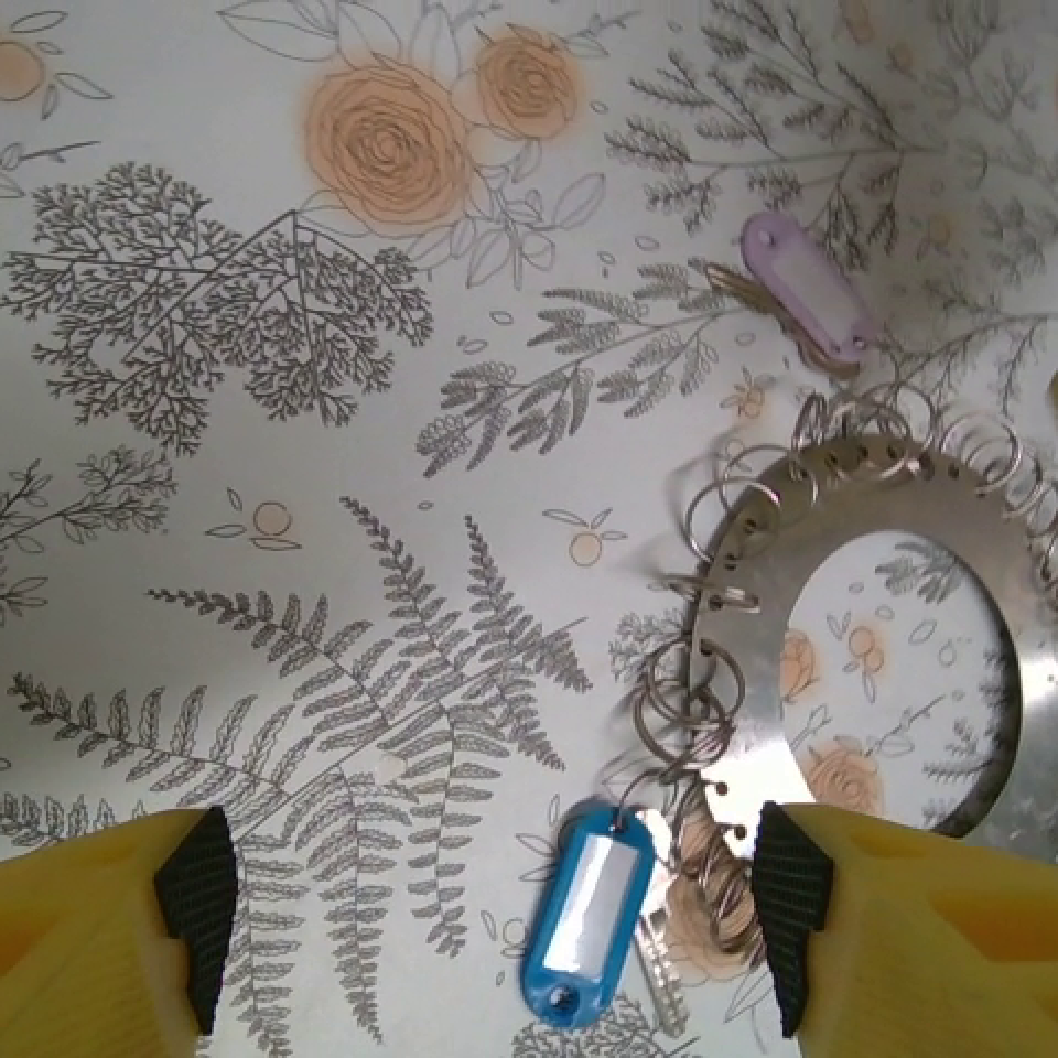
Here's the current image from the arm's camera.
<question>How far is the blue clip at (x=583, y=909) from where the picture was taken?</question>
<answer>~19.4 centimeters</answer>
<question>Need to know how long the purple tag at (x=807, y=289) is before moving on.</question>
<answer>~4.9 centimeters</answer>
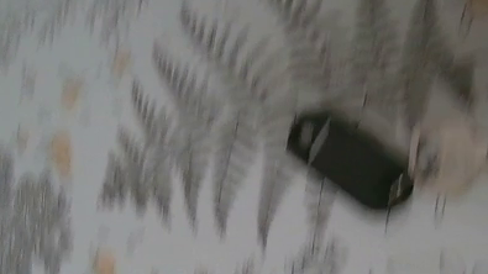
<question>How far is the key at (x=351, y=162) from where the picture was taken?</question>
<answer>~16.2 centimeters</answer>
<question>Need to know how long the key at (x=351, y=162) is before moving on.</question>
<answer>~4.8 centimeters</answer>
